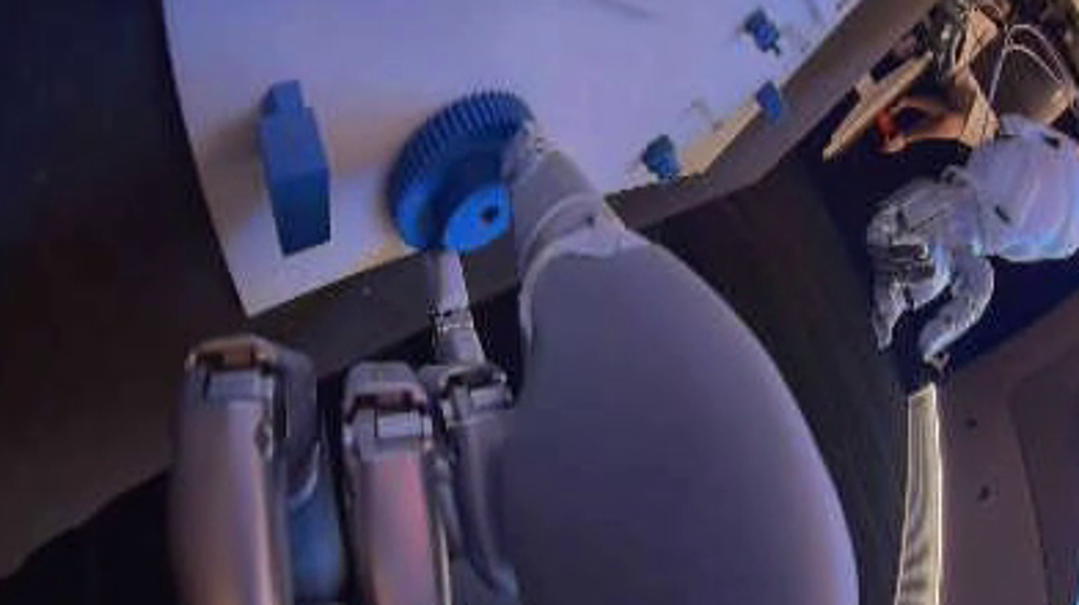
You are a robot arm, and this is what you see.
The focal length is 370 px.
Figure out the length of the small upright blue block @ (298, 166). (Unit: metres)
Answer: 0.032
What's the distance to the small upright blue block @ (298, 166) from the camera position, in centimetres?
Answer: 6.3
